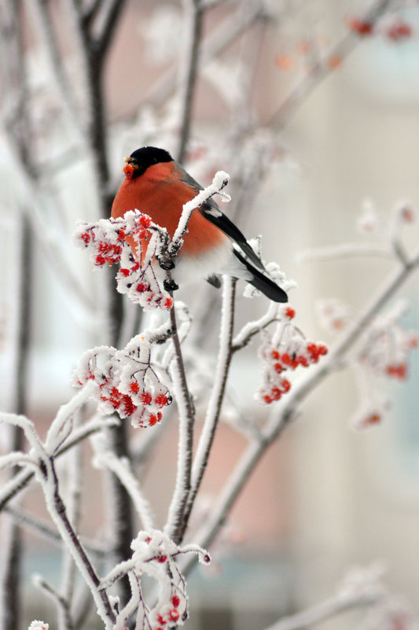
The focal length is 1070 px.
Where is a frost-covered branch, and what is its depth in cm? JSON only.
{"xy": [215, 389], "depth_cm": 74.4}
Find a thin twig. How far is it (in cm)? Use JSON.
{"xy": [183, 439], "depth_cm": 73.2}
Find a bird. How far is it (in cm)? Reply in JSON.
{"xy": [203, 225], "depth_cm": 74.4}
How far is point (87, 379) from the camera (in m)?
0.651
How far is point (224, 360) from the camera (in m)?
0.741
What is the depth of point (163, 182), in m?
0.740
